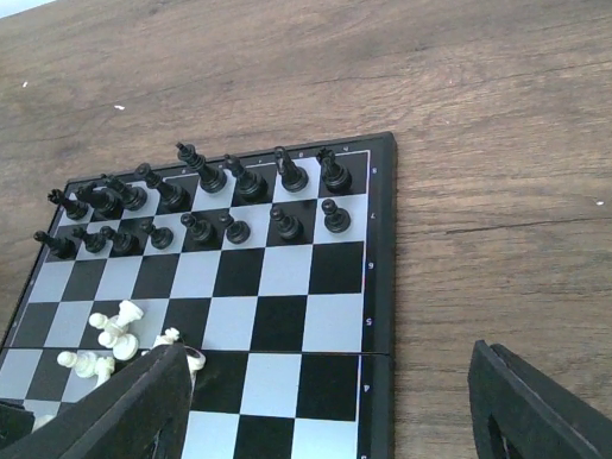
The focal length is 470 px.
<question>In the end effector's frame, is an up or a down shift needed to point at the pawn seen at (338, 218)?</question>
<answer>down</answer>
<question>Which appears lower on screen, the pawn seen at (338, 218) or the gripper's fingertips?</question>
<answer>the gripper's fingertips</answer>
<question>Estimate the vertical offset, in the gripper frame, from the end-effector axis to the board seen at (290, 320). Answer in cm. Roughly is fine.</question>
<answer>down 10 cm</answer>
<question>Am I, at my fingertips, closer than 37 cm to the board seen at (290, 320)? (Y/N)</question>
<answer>Y</answer>
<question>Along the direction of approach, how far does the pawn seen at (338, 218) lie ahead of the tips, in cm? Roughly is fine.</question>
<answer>17 cm</answer>
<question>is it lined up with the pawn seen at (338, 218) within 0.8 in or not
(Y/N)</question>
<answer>N</answer>
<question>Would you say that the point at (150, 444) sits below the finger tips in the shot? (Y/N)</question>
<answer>Y</answer>
